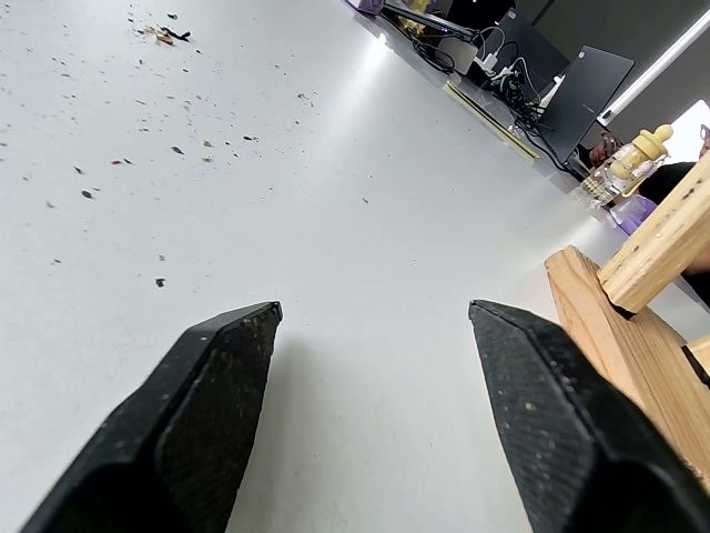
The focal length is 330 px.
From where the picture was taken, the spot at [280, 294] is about 10.5 cm away.
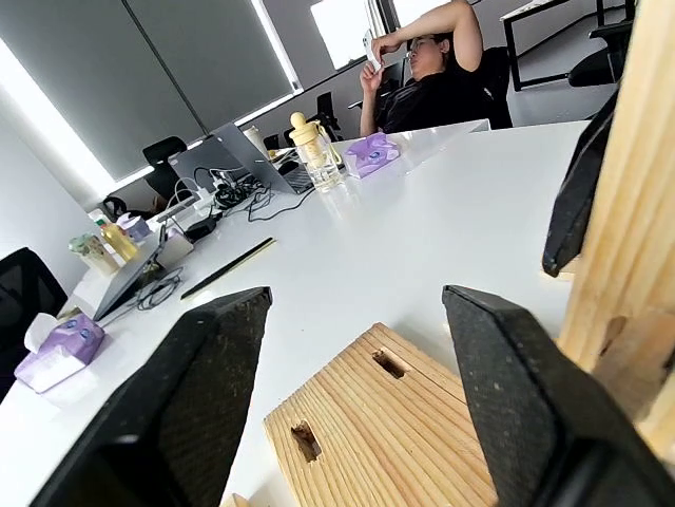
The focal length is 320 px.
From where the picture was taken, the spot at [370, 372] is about 25.9 cm away.
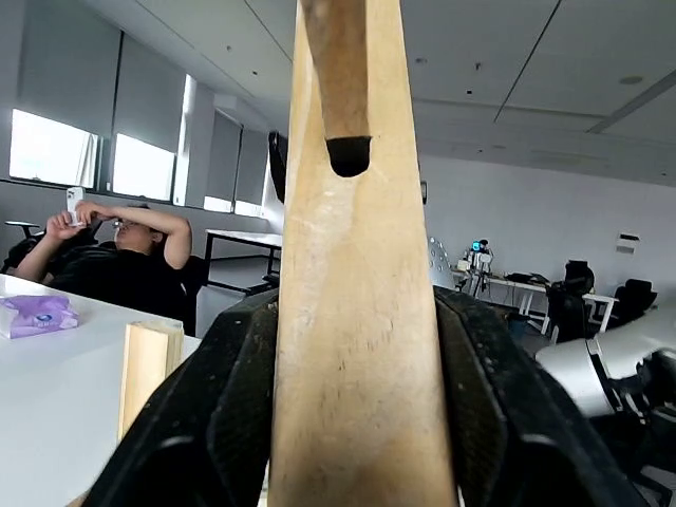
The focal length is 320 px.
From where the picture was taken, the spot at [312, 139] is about 8.2 cm away.
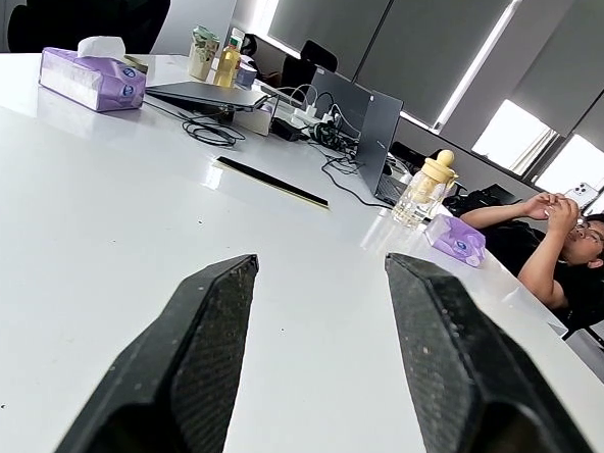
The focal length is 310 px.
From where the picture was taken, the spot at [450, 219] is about 69.4 cm away.
